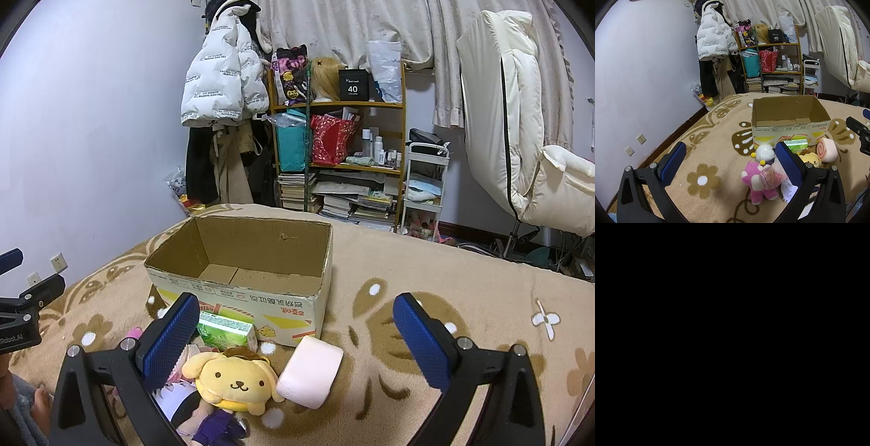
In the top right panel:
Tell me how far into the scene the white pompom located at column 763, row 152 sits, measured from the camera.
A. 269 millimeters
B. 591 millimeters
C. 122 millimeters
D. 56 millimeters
A. 269 millimeters
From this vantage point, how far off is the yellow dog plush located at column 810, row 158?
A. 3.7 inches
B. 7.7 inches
B. 7.7 inches
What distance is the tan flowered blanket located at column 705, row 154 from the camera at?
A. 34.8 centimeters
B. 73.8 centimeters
A. 34.8 centimeters
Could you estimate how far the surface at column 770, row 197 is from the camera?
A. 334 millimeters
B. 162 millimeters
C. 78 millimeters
B. 162 millimeters
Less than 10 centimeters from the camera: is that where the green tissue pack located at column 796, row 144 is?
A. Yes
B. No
B. No
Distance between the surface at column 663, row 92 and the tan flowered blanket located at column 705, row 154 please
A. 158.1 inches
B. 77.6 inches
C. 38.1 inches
C. 38.1 inches
